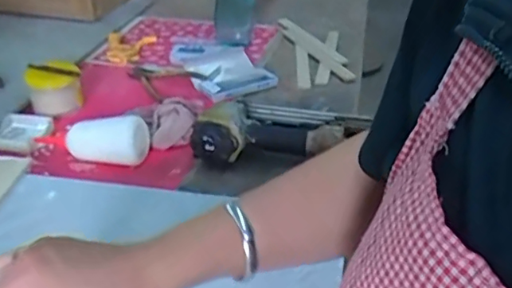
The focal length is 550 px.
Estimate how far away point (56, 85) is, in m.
0.835
